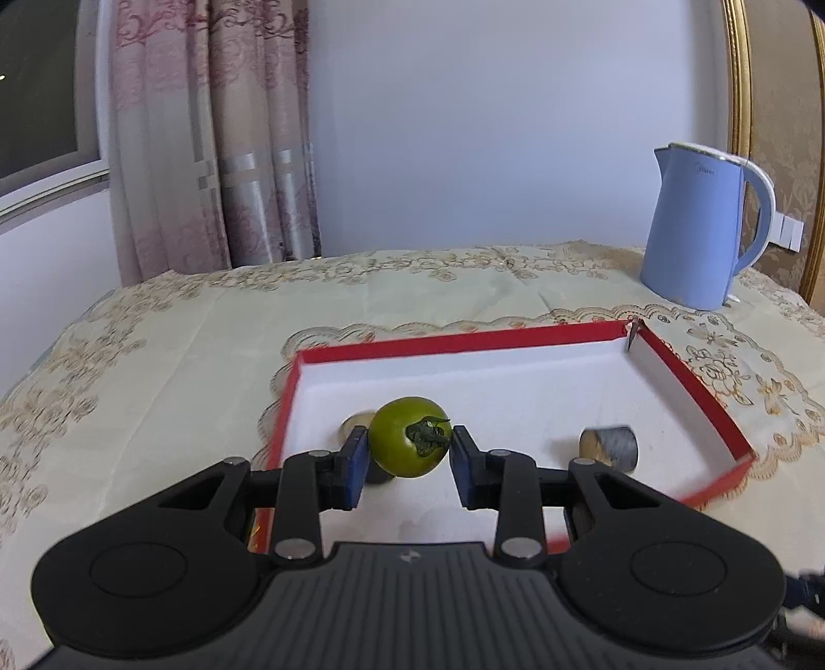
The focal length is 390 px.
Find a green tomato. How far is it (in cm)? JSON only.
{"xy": [411, 431], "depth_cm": 13.7}
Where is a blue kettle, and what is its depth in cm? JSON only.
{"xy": [691, 264], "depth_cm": 42.6}
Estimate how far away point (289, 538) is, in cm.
6.3
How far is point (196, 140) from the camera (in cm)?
64.9
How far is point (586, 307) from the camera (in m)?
0.432
